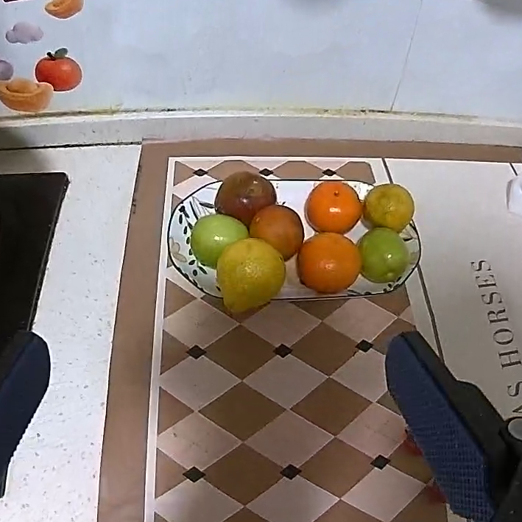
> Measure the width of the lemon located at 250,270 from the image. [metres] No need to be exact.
0.06 m
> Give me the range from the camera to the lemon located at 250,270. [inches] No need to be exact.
15 in
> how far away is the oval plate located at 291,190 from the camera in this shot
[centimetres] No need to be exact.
53 cm
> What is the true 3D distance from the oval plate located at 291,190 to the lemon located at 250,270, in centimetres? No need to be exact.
17 cm
